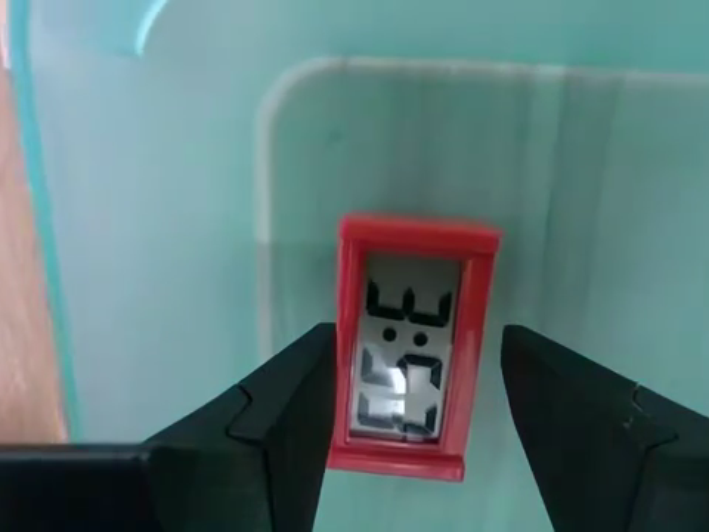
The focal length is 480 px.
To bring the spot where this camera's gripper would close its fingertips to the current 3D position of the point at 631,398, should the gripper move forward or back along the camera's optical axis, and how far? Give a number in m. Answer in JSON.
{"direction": "back", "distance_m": 0.041}

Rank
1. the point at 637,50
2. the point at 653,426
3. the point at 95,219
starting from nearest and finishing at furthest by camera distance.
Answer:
the point at 653,426, the point at 637,50, the point at 95,219

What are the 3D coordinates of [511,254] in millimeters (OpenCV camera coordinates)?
(42, -3, 125)

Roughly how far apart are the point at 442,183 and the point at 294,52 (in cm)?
4.9

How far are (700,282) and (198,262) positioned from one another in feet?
0.446

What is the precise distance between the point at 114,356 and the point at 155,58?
0.274 ft

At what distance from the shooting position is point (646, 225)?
12.1 centimetres

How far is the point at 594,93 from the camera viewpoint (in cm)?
11.6

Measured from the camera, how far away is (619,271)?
0.408ft

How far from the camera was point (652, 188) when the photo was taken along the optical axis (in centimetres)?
11.9

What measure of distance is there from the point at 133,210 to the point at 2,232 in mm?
39

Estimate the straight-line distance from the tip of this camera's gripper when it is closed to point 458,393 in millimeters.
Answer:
15

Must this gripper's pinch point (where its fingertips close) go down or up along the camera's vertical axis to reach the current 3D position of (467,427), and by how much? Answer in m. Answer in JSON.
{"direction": "down", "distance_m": 0.019}

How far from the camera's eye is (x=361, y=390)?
115 millimetres

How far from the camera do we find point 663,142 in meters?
0.116

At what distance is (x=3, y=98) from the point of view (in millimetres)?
126

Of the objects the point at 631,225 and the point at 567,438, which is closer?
the point at 567,438

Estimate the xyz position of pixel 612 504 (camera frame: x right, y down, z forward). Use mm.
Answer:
(35, 32, 63)

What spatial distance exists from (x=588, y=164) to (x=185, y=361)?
0.401 ft

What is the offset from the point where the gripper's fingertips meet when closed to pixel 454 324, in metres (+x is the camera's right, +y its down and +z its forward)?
(0.008, -0.006, 0.002)

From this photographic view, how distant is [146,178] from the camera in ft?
0.420

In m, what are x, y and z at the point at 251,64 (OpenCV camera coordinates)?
(-0.025, -0.050, 0.119)

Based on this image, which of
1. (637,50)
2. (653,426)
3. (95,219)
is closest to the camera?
(653,426)

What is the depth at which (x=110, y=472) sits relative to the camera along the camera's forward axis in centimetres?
3.5

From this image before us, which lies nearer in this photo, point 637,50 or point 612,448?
point 612,448

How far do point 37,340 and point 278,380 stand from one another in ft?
0.339
